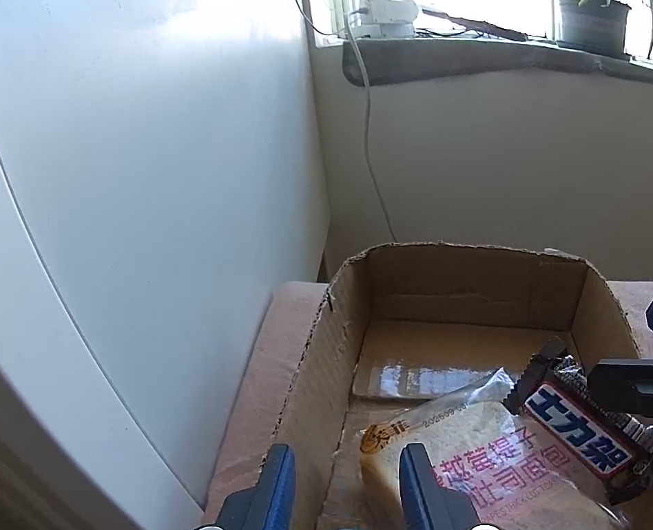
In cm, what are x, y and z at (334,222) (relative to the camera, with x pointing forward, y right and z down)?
(76.6, 1.4, -7.7)

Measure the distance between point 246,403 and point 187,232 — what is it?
4.75 inches

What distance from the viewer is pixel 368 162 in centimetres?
70.1

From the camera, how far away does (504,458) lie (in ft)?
0.50

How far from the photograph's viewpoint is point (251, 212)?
13.54 inches

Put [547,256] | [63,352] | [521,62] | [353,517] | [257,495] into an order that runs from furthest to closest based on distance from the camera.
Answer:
[521,62] > [547,256] > [353,517] > [63,352] > [257,495]

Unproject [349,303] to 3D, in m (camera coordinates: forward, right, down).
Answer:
(0.272, 0.015, 0.025)

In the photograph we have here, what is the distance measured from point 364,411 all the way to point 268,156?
0.869 ft

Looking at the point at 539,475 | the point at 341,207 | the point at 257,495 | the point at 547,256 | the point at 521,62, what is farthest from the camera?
the point at 341,207

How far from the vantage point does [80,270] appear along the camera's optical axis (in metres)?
0.14

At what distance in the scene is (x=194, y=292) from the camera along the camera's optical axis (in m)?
0.23

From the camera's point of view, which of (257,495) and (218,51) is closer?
(257,495)

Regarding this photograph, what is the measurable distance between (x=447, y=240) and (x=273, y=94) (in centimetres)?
44.3

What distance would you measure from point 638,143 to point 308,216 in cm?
60.8

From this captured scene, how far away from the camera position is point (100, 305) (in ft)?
0.49

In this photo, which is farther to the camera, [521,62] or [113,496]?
[521,62]

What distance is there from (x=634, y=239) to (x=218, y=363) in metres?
0.81

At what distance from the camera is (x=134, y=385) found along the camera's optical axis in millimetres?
164

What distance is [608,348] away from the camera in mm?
205

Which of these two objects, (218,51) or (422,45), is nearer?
(218,51)

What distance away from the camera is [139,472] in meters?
0.15

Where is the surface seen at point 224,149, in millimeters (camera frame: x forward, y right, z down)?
(290, -72, -85)

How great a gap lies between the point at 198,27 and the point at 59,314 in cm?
21.0
